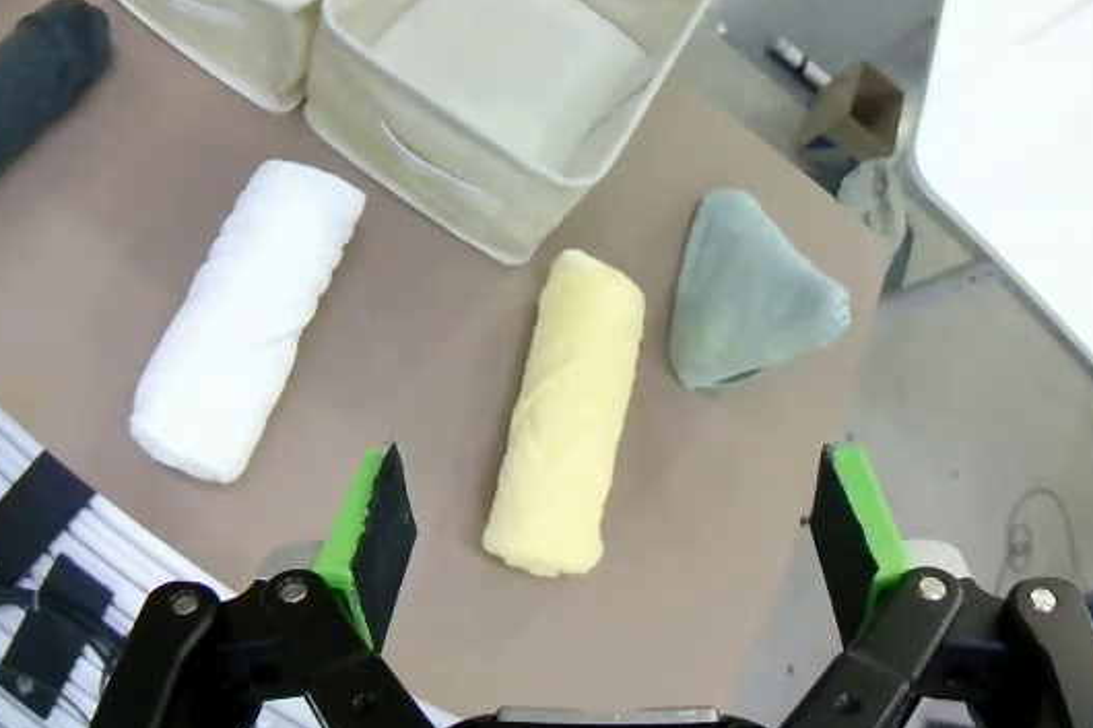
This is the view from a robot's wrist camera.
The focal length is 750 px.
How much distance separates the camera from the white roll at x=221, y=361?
About 41.6 cm
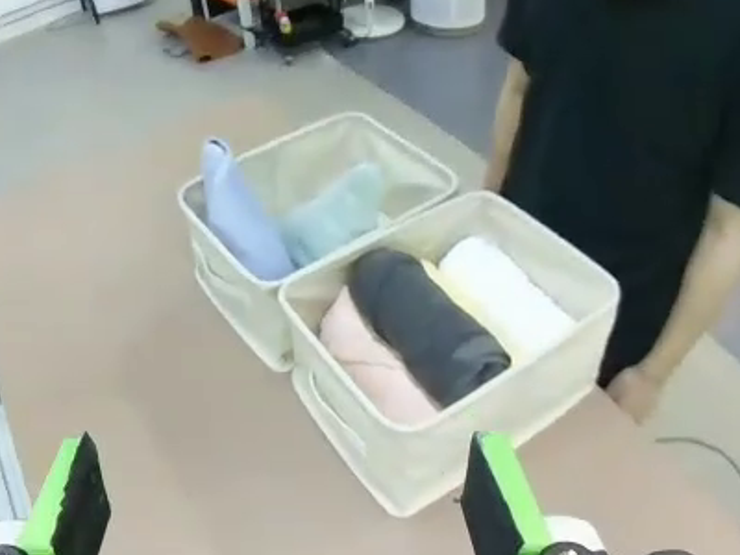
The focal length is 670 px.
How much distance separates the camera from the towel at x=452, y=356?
About 57.8 cm
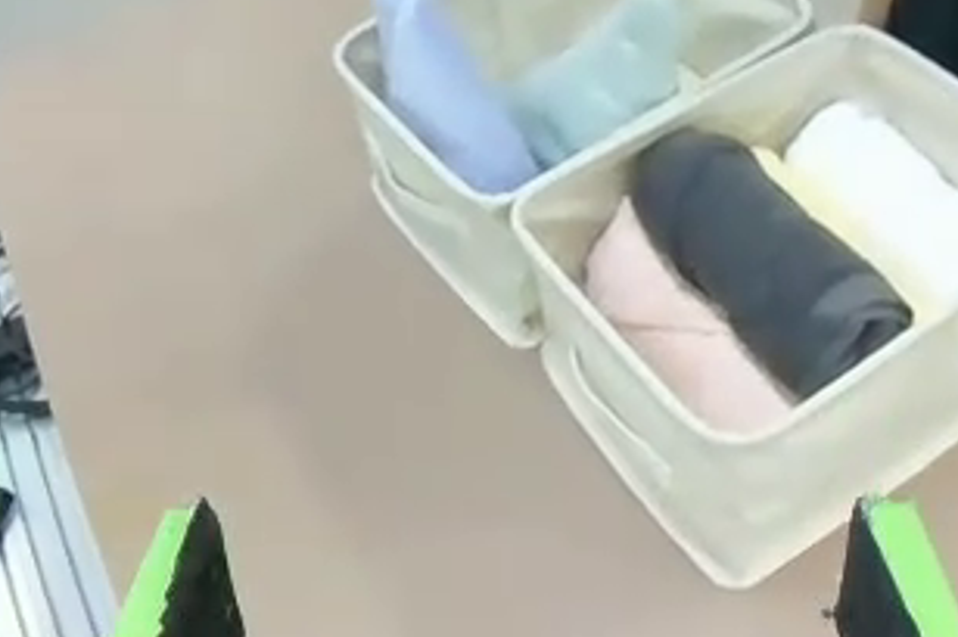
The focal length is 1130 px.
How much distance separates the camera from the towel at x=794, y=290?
About 58.0 cm
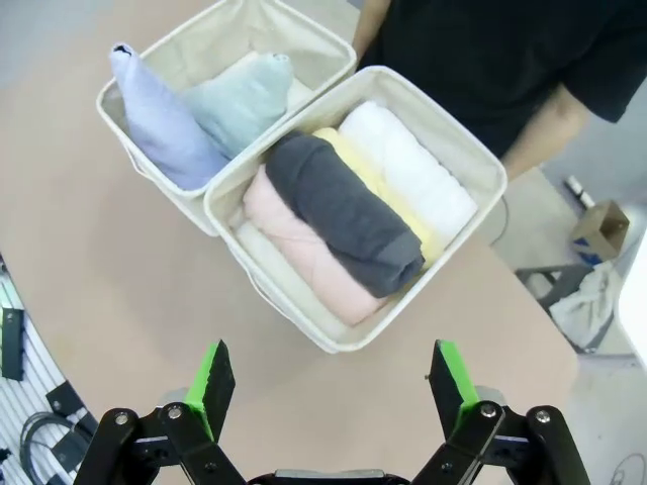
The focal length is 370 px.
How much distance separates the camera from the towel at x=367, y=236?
About 35.9 cm
